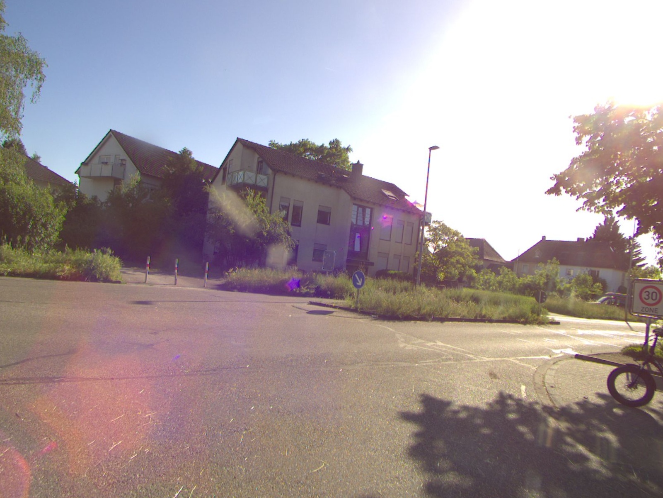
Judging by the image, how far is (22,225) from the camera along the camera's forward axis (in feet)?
52.2

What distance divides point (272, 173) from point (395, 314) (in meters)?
18.0

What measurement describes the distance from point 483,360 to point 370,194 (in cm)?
2589

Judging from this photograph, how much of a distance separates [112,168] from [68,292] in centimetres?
3018

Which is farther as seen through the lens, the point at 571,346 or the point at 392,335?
the point at 571,346

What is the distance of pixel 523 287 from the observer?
5698 cm

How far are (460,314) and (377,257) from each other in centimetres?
1716

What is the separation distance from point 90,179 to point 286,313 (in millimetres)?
37299

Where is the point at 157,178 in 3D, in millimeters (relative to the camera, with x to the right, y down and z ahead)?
(-16058, -6232, 37660)

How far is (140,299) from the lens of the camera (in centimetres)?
1032

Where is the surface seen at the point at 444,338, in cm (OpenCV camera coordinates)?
(290, 222, 1048)

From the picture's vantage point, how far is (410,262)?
1377 inches

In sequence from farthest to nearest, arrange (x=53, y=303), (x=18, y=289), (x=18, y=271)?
1. (x=18, y=271)
2. (x=18, y=289)
3. (x=53, y=303)

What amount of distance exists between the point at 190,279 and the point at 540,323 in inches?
617

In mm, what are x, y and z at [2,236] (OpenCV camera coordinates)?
(-13451, -491, 16535)

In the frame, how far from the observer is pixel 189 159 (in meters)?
36.7

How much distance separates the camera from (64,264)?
13524mm

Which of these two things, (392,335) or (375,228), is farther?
(375,228)

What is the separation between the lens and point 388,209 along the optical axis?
109 feet

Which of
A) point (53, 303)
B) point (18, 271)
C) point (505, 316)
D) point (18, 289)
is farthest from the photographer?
point (505, 316)

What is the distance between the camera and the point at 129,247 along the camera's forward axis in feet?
75.7

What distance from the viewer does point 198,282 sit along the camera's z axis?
57.2ft

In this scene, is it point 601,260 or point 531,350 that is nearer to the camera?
point 531,350
